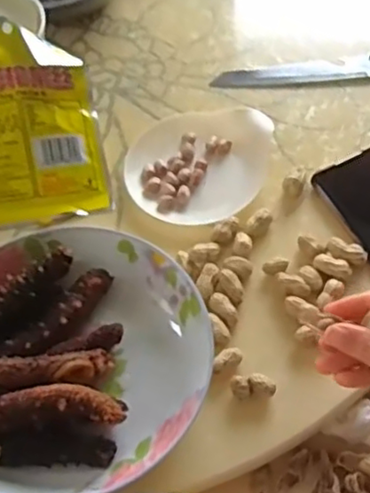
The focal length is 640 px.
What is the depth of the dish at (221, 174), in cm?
52.0
